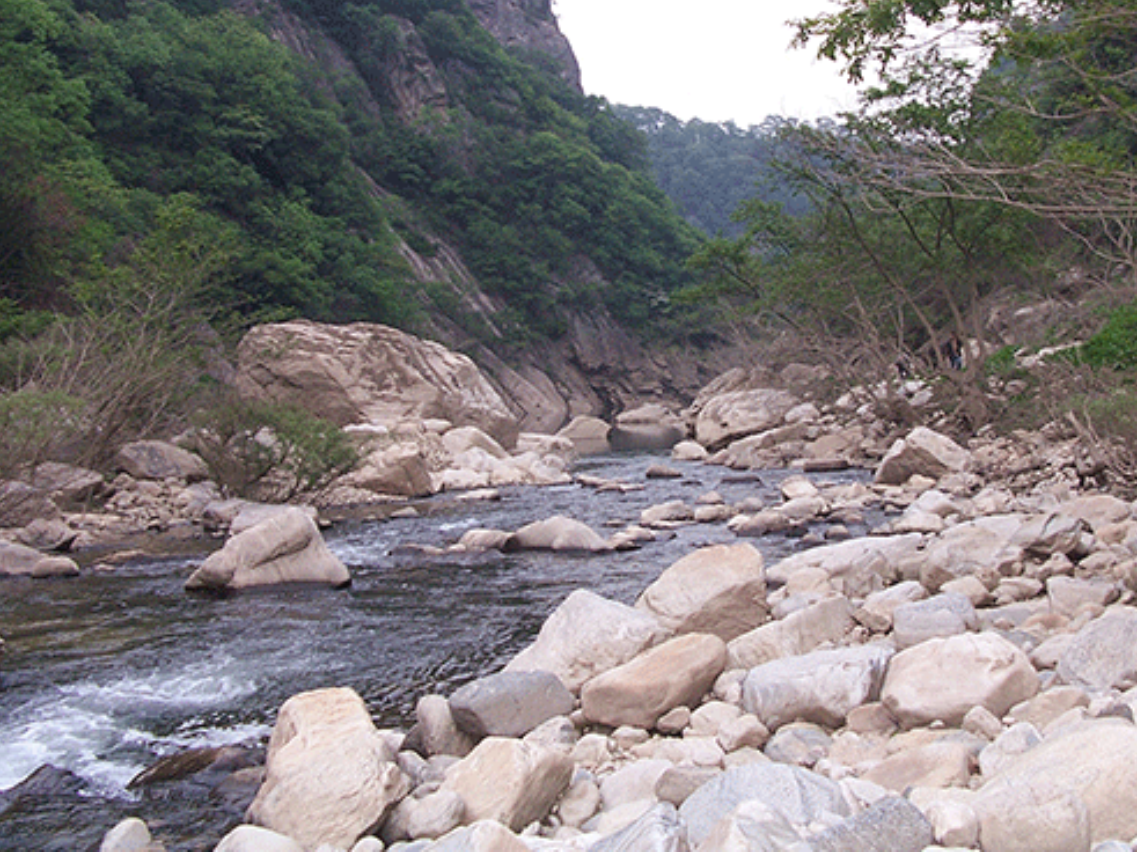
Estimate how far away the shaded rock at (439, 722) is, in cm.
484.4
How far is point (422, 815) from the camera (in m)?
3.81
